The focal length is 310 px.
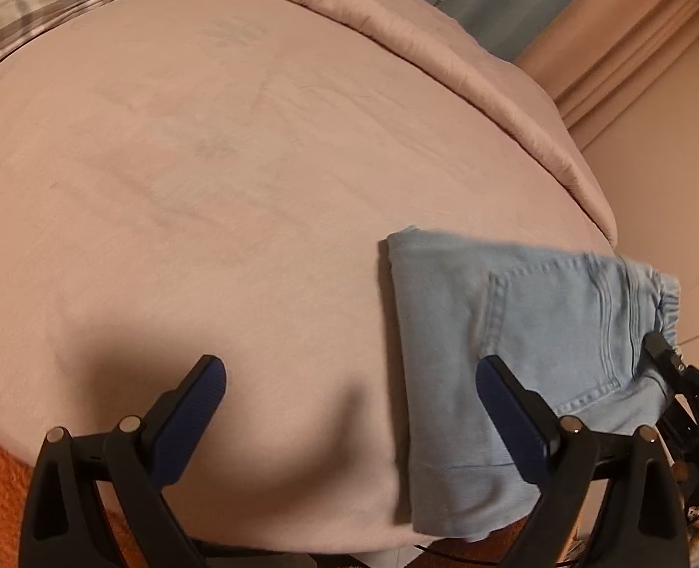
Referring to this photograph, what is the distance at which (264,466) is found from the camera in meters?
0.13

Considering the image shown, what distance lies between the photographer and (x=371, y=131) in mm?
308

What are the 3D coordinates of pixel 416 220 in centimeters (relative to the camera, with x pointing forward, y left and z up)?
(26.9, -5.9, 5.6)

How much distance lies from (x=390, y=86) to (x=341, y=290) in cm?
36.8

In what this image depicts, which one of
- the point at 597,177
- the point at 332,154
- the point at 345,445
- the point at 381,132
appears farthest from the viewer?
the point at 597,177

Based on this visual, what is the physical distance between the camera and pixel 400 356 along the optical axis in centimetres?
19.6

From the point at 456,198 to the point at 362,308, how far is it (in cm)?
20.0

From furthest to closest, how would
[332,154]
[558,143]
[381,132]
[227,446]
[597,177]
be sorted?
[597,177], [558,143], [381,132], [332,154], [227,446]

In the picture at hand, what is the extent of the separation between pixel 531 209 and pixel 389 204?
34.1 cm

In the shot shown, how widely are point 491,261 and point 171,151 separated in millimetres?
230

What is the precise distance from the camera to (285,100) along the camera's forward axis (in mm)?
263

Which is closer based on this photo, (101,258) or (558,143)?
(101,258)

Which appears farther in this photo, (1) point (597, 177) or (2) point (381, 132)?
(1) point (597, 177)

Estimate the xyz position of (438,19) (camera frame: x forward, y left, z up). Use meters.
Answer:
(0.769, -0.302, 0.921)

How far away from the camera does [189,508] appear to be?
0.10 metres

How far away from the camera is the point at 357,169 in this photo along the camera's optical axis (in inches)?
10.33

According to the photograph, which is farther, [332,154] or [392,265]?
[332,154]

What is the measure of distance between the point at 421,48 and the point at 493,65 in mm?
559

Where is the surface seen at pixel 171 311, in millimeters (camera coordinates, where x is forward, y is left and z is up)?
(139, 89, -14)

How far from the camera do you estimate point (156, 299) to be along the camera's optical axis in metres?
0.14

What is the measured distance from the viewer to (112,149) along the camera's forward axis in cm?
15.4

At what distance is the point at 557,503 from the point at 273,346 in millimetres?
144

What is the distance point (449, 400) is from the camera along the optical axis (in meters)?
0.16
